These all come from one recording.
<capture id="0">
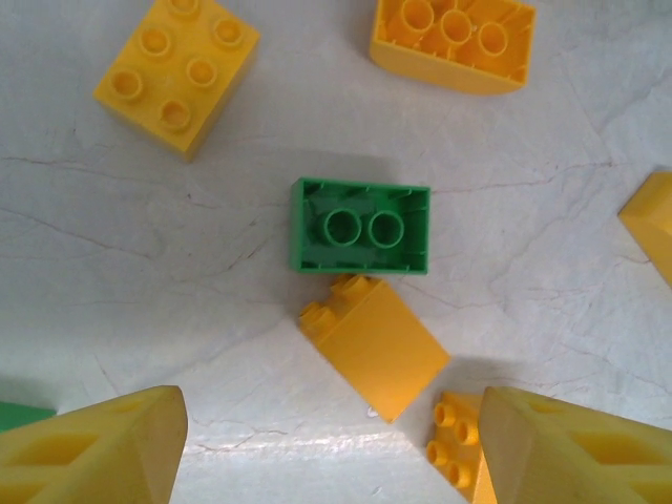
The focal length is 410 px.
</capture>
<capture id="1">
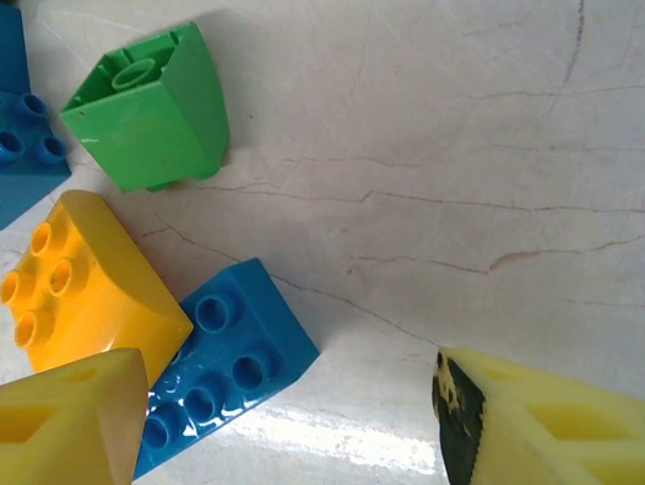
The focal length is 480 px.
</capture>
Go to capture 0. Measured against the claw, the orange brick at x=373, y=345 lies right.
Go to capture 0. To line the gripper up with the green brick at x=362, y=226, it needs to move 1.1cm right.
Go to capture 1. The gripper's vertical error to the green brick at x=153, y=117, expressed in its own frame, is 3.7cm up.
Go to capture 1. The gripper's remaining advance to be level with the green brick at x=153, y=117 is 4.5cm.
